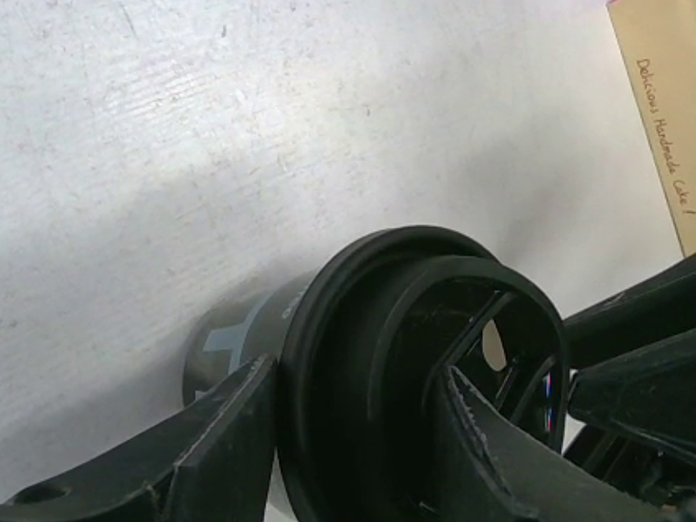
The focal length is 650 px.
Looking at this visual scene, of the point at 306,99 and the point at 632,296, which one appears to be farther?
the point at 306,99

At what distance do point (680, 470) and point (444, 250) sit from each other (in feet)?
1.098

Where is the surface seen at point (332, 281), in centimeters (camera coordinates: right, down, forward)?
(-0.3, 0.5, 14.6)

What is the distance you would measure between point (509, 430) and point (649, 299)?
12.6 cm

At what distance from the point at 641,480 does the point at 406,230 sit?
0.342 m

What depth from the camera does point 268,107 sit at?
0.252m

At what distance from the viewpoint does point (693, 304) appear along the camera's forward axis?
20.0cm

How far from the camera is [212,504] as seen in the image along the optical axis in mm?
92

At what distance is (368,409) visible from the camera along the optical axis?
129 millimetres

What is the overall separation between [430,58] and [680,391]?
0.207m

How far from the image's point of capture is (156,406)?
0.696 feet

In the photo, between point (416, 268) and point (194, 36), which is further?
point (194, 36)

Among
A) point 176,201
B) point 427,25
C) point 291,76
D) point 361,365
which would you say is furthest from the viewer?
point 427,25

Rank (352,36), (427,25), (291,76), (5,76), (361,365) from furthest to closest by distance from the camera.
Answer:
1. (427,25)
2. (352,36)
3. (291,76)
4. (5,76)
5. (361,365)

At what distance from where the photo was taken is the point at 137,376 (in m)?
0.209

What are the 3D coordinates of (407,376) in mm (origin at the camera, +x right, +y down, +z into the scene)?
(13, 25, 139)

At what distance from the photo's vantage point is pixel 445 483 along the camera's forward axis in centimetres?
11.1

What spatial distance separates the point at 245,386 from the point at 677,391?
11.6cm

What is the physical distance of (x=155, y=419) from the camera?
0.212 m

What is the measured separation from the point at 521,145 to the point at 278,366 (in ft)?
0.861

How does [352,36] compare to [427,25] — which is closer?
[352,36]

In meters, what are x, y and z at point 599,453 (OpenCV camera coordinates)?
(0.158, 0.121, 0.391)

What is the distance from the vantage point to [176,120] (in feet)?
0.745
